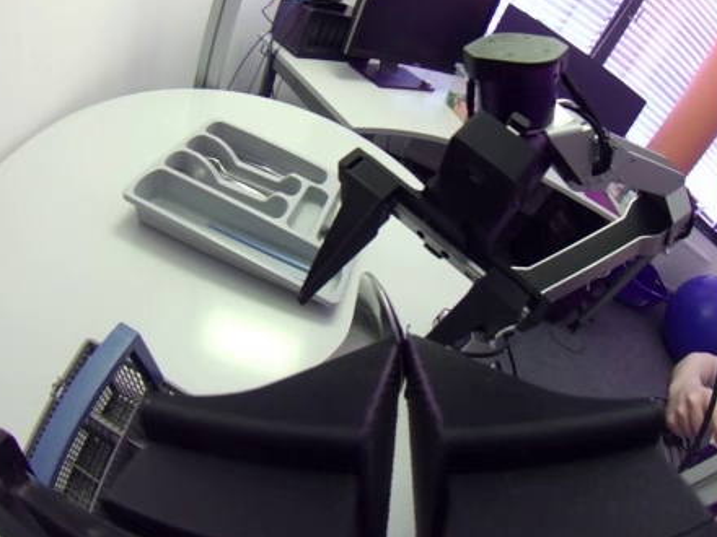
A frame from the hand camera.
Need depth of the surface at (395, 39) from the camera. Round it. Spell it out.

forty-four inches

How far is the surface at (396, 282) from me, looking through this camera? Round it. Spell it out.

twenty-four inches

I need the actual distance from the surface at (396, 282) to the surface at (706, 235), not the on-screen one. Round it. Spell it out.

one hundred thirty-eight inches

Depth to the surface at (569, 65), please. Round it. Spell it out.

fifty-three inches

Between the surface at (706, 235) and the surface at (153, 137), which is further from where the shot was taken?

the surface at (706, 235)

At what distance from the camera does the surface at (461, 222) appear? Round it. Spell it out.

eight inches

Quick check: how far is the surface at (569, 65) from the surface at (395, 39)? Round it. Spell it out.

thirty-six inches

